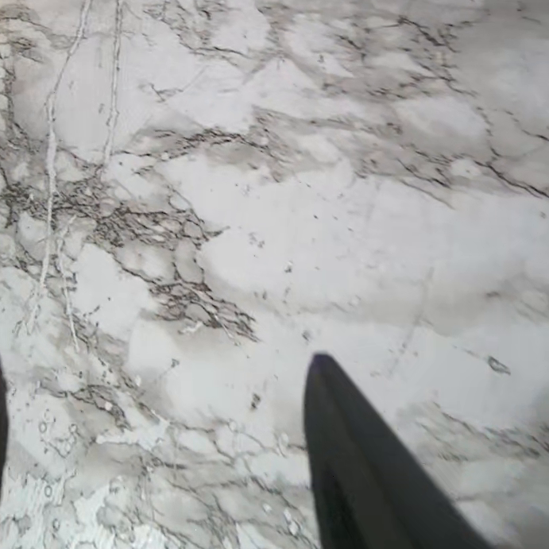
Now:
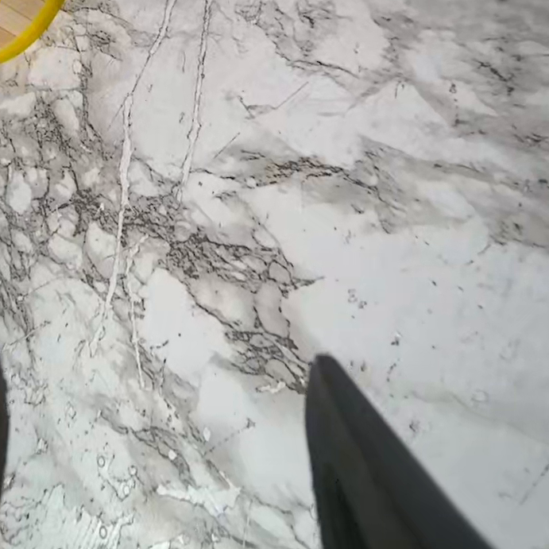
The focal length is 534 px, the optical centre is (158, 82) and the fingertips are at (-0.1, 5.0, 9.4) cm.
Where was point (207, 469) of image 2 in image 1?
[140, 410]
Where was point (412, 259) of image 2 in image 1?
[298, 200]
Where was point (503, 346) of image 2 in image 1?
[368, 257]
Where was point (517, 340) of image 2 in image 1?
[378, 250]
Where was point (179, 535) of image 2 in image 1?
[118, 475]
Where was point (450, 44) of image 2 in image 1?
[317, 24]
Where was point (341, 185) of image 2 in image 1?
[239, 148]
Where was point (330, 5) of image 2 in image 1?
out of view
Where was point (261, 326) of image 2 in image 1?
[180, 277]
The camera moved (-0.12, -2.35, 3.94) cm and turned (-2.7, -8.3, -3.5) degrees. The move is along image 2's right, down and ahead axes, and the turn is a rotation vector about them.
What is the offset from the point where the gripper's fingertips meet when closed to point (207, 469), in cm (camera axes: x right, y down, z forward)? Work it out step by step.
Match in image 1: (140, 410)
Lens distortion: small
Without the rotation = (140, 410) rotated by (2.7, 8.3, 3.5) degrees = (198, 378)
Shift in y = 378 - 469 = -91 px
Pixels from centre = 378 - 82 = 296 px
Depth = (focal length * move down - pixels from centre * move ahead) / shift = (534 * (-2.35) - 296 * 3.94) / (-91) = (-1254.9 - 1166.24) / (-91) = -2421.14 / (-91) = 26.6 cm
Right of the camera: about 2.5 cm
Down from the camera: about 18.1 cm
Offset = (right, down, depth) - fingertips = (2.5, 18.1, 26.6) - (-0.1, 5.0, 9.4) = (2.6, 13.1, 17.2) cm
Would closing now pinch that exact spot? no
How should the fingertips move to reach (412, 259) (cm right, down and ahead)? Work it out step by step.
Match in image 1: (298, 200)
Lens distortion: small
Without the rotation = (298, 200) rotated by (2.7, 8.3, 3.5) degrees = (375, 190)
Shift in y = 190 - 259 = -69 px
Pixels from centre = 190 - 82 = 108 px
Depth = (focal length * move down - pixels from centre * move ahead) / shift = (534 * (-2.35) - 108 * 3.94) / (-69) = (-1254.9 - 425.52) / (-69) = -1680.42 / (-69) = 24.4 cm
Right of the camera: about 11.6 cm
Down from the camera: about 7.6 cm
Offset = (right, down, depth) - fingertips = (11.6, 7.6, 24.4) - (-0.1, 5.0, 9.4) = (11.7, 2.6, 15.0) cm
Would closing now pinch that exact spot? no
